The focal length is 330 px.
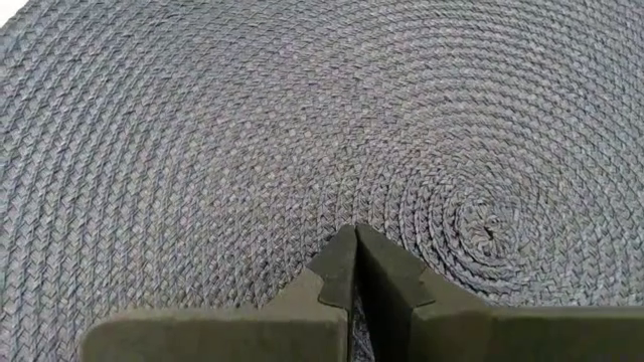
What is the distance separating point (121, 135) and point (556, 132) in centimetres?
15.3

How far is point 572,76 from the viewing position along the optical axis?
0.116 metres

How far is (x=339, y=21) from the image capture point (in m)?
0.111

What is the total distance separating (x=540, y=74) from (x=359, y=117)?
67mm

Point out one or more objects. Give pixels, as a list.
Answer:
- coil (491,230)

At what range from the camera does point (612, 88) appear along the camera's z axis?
4.43 inches

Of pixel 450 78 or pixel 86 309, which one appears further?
pixel 450 78

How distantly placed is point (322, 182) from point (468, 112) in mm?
60

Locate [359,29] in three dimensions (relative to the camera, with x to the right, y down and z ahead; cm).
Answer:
(1.2, -5.4, 11.4)

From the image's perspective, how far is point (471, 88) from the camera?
4.70 inches

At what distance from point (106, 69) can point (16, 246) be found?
0.195 feet

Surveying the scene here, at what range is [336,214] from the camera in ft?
0.358

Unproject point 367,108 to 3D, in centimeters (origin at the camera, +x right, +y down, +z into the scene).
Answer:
(1.6, -2.8, 12.0)

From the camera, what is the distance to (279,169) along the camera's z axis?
0.111 metres

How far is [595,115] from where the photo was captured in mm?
115

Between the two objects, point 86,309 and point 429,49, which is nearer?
point 86,309

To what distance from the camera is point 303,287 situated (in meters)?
0.064
